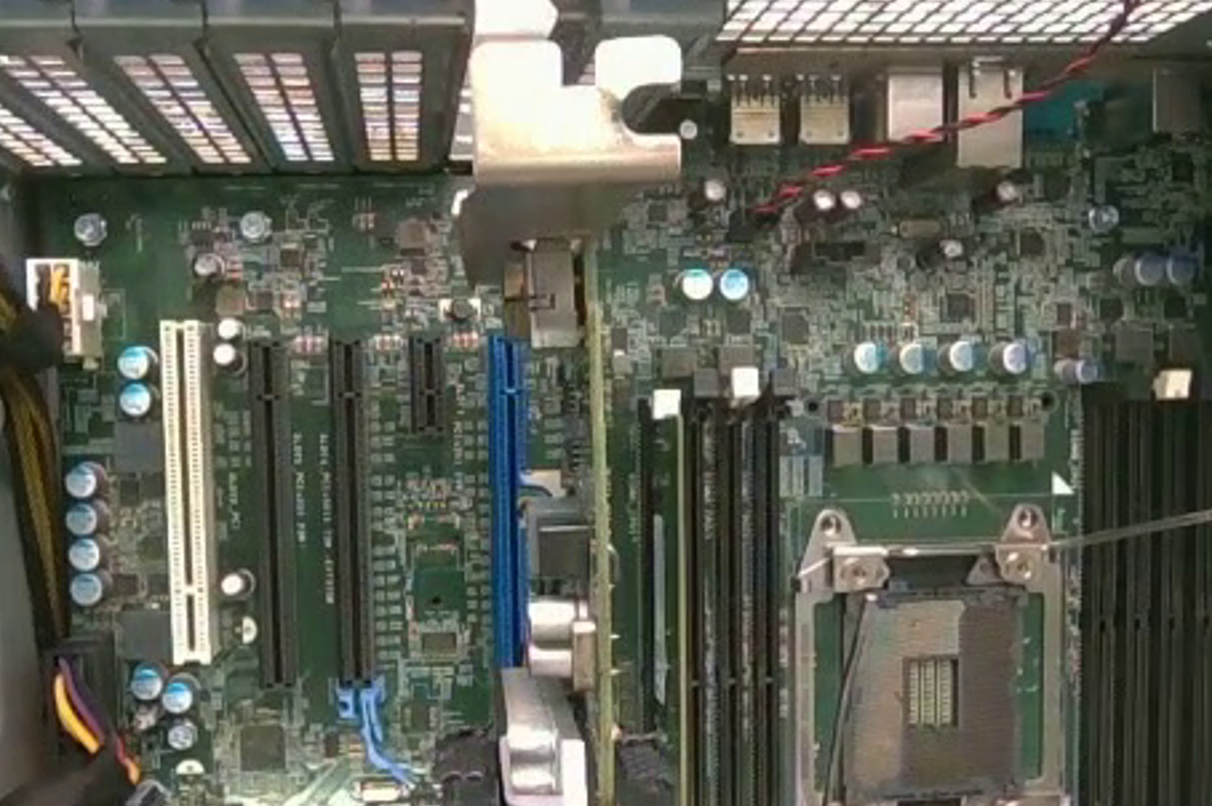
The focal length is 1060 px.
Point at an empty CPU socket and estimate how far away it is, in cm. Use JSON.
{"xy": [933, 684], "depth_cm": 28.7}
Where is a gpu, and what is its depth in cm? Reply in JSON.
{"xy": [556, 791], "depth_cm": 13.4}
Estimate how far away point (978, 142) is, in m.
0.253
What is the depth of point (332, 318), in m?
0.272
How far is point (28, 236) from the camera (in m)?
0.266
